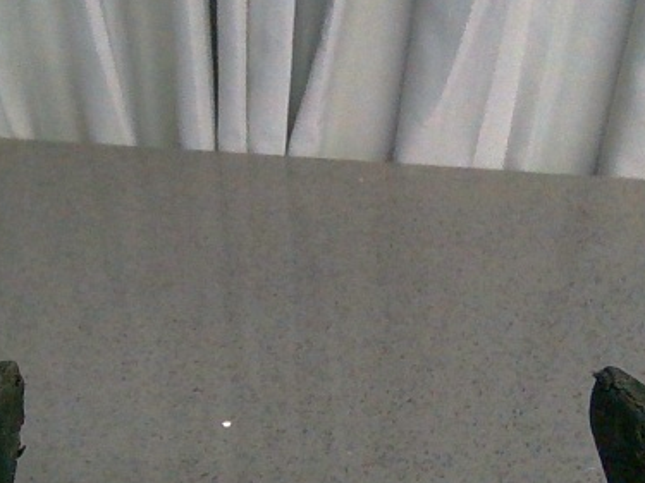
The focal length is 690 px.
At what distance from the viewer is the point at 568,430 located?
392 millimetres

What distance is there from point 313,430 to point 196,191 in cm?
29.6

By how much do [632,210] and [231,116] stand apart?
0.363m

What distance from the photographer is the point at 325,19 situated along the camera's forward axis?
58.2cm

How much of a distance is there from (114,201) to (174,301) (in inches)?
6.46

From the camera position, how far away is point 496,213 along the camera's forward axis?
58.4 cm

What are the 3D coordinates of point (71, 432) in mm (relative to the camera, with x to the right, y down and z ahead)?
(-142, 108, 375)

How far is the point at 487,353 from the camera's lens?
0.443m

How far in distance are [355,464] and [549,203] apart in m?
0.329

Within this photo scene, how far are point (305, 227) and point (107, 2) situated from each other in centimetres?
29.0

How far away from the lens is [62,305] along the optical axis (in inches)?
18.59

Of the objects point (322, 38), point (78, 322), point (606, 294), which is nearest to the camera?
point (78, 322)

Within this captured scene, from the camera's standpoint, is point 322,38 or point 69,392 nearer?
point 69,392

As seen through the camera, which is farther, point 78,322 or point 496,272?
point 496,272

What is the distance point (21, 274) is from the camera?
501mm

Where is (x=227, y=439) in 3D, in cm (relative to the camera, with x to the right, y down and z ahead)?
(-5.3, 10.9, 37.7)

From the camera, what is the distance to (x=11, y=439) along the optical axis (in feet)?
0.297

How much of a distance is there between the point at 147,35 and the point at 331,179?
8.92 inches

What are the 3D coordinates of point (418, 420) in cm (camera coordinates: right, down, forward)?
(5.3, 10.0, 39.4)

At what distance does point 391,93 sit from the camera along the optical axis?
642 mm

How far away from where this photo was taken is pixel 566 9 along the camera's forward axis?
57.5cm

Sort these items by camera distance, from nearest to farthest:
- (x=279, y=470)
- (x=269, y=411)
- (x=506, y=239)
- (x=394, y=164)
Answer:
(x=279, y=470) → (x=269, y=411) → (x=506, y=239) → (x=394, y=164)

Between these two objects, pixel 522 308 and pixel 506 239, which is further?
pixel 506 239
